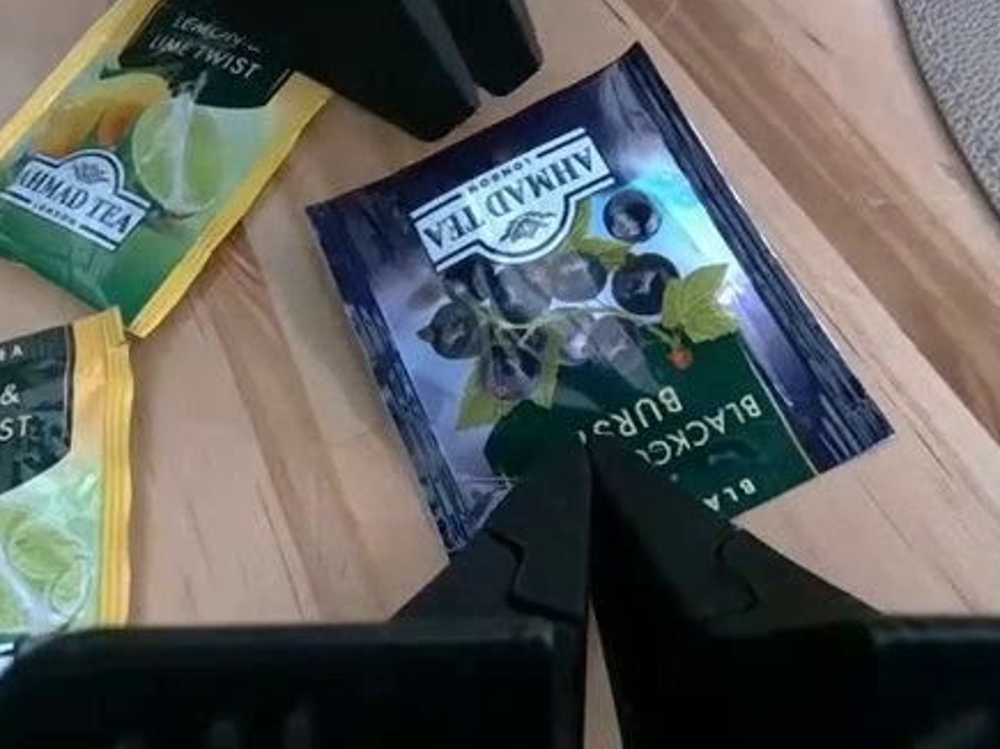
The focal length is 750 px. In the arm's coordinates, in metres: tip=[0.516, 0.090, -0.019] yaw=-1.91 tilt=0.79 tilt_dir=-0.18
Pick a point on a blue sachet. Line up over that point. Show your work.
Blue sachet: pixel (585, 318)
Where the gripper would land: (594, 465)
Offset right in the image ≈ 0.000 m
Offset up in the image ≈ 0.014 m
Image right, in the arm's axes = (cos(yaw), sin(yaw)) = (cos(-1.91), sin(-1.91)) = (-0.333, -0.943)
Image up, in the arm's axes = (-sin(yaw), cos(yaw)) = (0.943, -0.333)
Move = offset right × image right + offset up × image up = 0.000 × (-0.333, -0.943) + 0.014 × (0.943, -0.333) = (0.013, -0.005) m
Target = tip + move = (0.516, 0.090) + (0.013, -0.005) = (0.529, 0.085) m
Distance to move = √(0.013² + (-0.005)²) = 0.014 m
Lined up to begin with (within 0.02 m)? 0.014 < 0.02, so yes
